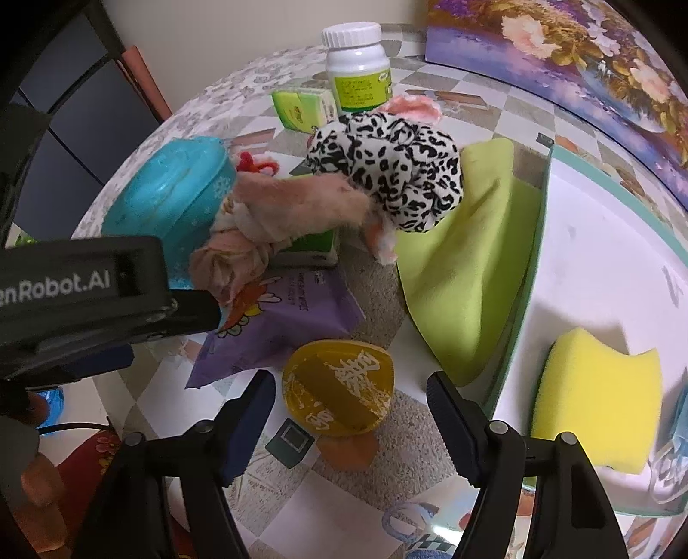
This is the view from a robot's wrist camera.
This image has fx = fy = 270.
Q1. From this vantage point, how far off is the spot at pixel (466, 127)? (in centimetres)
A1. 19.1

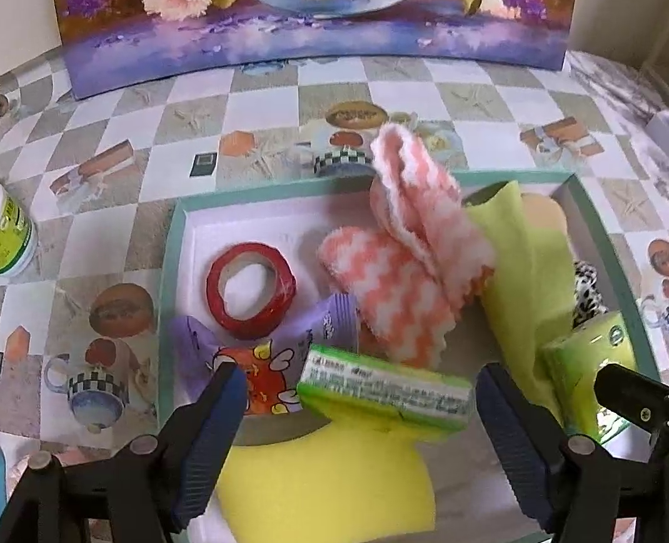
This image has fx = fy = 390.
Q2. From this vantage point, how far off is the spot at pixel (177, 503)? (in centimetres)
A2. 6.4

